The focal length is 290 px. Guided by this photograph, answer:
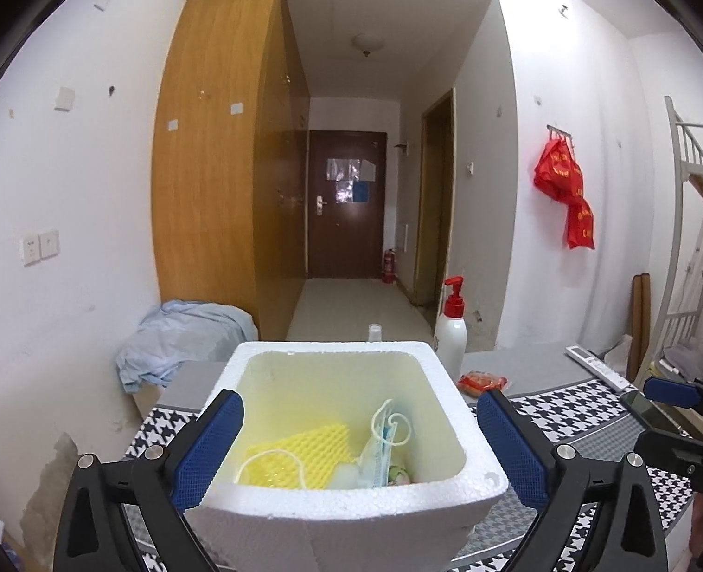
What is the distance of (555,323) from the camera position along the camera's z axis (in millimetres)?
1412

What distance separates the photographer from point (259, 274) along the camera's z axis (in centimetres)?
145.2

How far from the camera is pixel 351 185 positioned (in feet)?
12.052

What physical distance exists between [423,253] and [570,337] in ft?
5.502

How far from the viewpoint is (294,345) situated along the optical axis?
256mm

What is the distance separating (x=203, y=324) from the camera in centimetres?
117.2

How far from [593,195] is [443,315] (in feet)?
5.519

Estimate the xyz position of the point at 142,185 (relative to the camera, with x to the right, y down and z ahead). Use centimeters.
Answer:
(-104.9, -52.7, 109.1)

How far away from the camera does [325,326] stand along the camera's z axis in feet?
8.119

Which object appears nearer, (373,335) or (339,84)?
(373,335)

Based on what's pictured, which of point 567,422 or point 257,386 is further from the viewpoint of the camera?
point 567,422

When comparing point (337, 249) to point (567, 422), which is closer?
point (567, 422)

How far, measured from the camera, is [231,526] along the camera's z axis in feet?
0.313

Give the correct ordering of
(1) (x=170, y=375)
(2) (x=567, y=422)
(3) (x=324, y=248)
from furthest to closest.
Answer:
(3) (x=324, y=248) > (1) (x=170, y=375) > (2) (x=567, y=422)

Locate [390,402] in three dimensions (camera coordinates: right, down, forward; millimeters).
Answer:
(36, 109, 251)

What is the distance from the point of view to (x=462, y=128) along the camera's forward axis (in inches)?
67.65

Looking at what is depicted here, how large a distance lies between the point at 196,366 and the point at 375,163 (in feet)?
12.023

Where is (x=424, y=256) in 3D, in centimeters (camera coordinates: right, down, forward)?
(73.4, -30.4, 283.0)

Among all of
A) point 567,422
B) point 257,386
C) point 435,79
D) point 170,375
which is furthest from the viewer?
point 435,79

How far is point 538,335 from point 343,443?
1.641 m

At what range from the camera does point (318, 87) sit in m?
2.949

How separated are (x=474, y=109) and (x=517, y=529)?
2.059 metres

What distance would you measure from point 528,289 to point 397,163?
2.864 m
